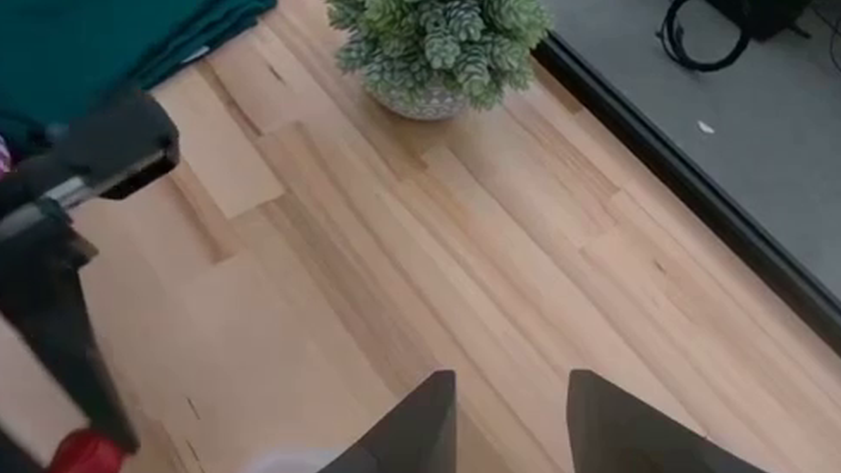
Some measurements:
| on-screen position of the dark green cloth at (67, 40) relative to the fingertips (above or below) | above |
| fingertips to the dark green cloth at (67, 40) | left by 0.282 m / up by 0.084 m / forward by 0.315 m |
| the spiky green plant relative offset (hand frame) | left by 0.025 m / up by 0.084 m / forward by 0.257 m |
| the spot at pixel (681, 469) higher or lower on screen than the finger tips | lower |
